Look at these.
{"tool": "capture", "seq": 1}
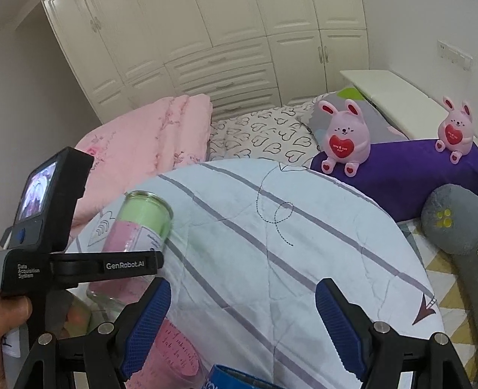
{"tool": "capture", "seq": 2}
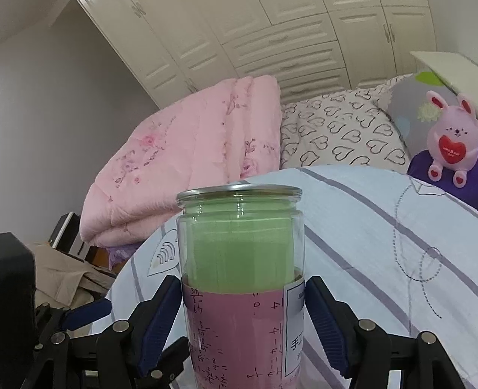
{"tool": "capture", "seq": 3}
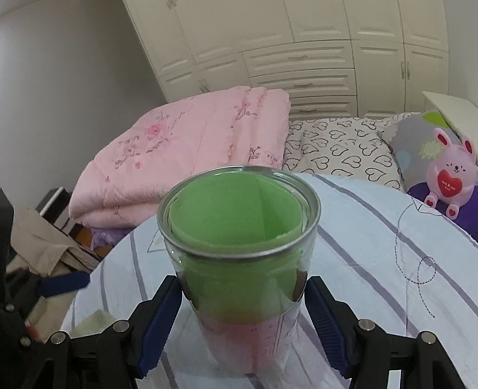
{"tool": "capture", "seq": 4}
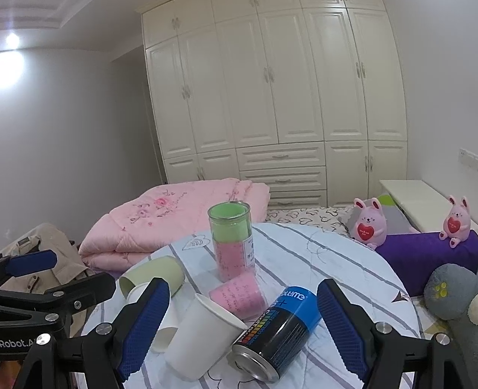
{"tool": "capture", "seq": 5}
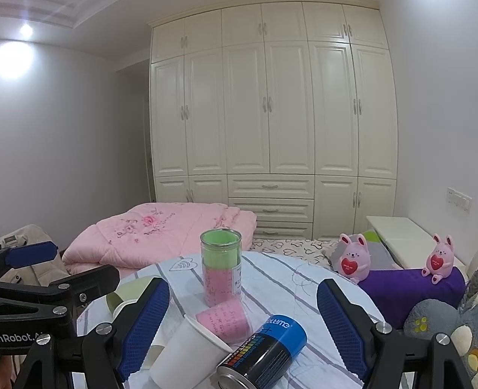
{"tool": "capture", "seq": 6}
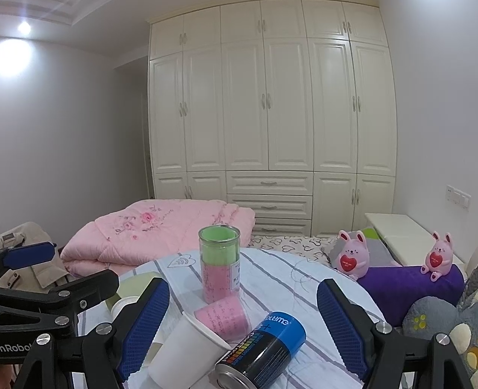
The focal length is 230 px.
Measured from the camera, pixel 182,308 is 37cm away.
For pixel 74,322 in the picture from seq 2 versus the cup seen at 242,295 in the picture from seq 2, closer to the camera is the cup seen at 242,295 in the picture from seq 2.
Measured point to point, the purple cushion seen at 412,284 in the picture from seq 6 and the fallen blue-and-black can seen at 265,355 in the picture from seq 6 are 66cm apart.
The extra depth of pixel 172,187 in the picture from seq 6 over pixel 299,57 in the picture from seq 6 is 57cm.
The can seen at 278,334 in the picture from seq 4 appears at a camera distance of 20cm.
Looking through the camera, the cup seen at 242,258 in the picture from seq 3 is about 8cm away.
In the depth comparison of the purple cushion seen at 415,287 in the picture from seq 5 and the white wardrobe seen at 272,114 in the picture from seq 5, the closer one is the purple cushion.
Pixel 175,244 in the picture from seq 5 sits 109cm from the camera.
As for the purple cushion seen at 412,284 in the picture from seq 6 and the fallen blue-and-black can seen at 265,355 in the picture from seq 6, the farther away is the purple cushion.
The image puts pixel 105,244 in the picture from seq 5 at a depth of 100cm.
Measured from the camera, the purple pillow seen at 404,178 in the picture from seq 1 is 45cm away.
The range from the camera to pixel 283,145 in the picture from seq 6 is 201cm.
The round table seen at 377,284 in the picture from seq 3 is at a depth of 17cm.
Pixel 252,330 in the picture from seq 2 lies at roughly 9cm from the camera.
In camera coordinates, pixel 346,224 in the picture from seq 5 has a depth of 201cm.
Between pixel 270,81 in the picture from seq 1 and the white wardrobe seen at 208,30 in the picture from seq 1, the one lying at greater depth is pixel 270,81 in the picture from seq 1.
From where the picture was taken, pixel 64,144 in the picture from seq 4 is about 218cm away.
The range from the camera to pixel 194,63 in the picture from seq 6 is 201cm.
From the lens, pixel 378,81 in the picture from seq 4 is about 157cm away.
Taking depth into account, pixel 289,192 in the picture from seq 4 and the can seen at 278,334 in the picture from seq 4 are 199cm apart.
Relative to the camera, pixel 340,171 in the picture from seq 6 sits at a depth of 194cm.
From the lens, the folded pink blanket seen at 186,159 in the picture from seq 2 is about 83cm away.
